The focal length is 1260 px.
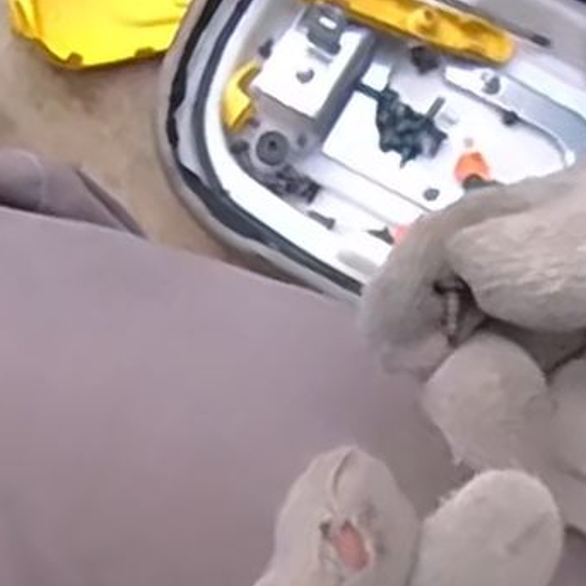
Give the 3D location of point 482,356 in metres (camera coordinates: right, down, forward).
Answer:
(0.037, 0.012, 0.258)

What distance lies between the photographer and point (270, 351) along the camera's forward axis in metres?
0.32

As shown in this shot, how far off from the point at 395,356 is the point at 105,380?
7.6 cm

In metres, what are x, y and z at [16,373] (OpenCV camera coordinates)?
(-0.066, 0.019, 0.298)

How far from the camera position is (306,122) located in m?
0.72

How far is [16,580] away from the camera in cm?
30.3

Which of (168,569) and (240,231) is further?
(240,231)

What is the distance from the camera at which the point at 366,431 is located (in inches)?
12.20

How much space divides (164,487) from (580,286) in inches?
4.39

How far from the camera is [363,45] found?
714 mm

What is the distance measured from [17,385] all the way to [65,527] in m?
0.04

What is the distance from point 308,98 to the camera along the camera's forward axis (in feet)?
2.31

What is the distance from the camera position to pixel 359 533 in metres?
0.23

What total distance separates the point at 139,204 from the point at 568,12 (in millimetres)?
273

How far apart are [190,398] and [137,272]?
34mm

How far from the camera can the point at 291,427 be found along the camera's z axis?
0.31 m

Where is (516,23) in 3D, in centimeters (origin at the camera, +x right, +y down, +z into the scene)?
(13.0, -15.7, 73.4)

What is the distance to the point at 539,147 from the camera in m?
0.73

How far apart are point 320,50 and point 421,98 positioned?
2.63 inches
